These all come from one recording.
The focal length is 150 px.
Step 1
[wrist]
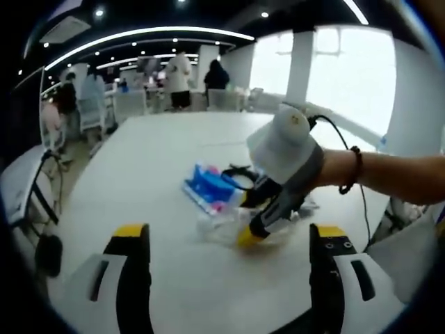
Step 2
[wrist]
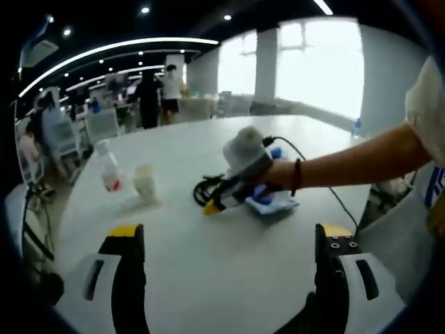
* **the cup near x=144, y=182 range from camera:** 1.0 feet.
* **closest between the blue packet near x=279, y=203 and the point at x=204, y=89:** The blue packet near x=279, y=203.
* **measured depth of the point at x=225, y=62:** 11.9 feet.
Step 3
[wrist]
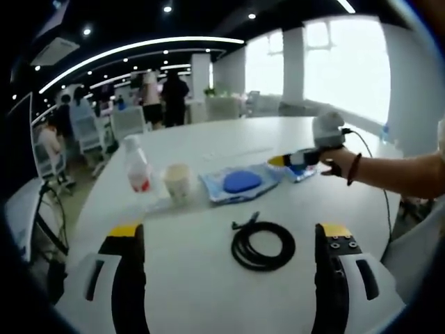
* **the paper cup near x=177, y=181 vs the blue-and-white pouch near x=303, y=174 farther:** The blue-and-white pouch.
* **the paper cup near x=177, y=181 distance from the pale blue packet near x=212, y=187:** 0.3 feet.
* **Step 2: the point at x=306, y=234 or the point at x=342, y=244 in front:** The point at x=342, y=244.
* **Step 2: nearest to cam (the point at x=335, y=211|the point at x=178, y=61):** The point at x=335, y=211.
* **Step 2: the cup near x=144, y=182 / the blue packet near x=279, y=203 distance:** 1.0 feet.
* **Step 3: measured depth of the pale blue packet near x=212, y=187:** 1.2 feet.
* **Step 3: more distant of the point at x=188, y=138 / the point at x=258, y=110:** The point at x=258, y=110.
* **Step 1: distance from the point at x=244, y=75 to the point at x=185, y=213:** 16.6 feet.
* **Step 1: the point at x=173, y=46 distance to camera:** 13.4 feet.
